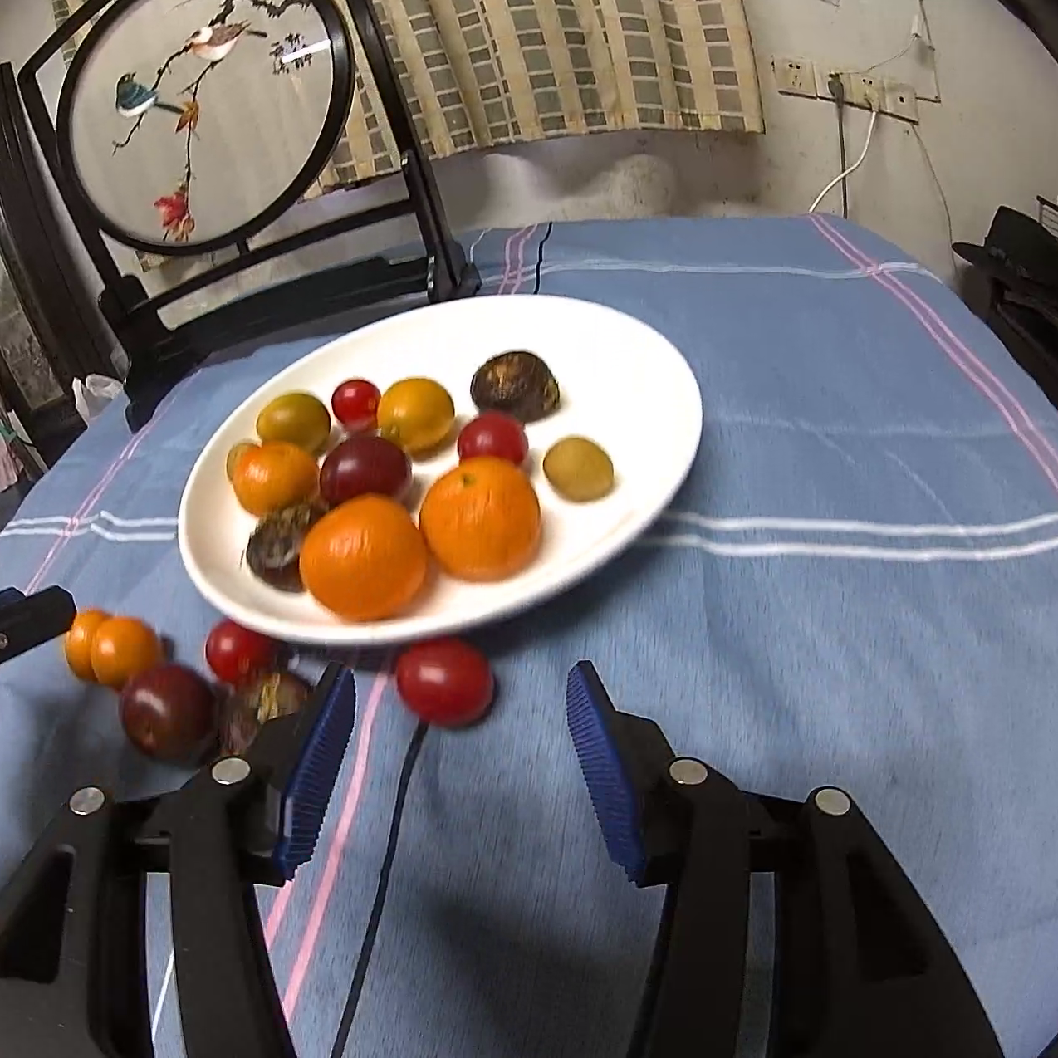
Taking depth into account, the dark brown fruit seen at [516, 384] and the mandarin seen at [480, 520] are 0.098 m apart.
The width of the mandarin seen at [480, 520] is 0.041 m.
Looking at the red tomato seen at [443, 677] and the mandarin seen at [480, 520], the one further back is the mandarin.
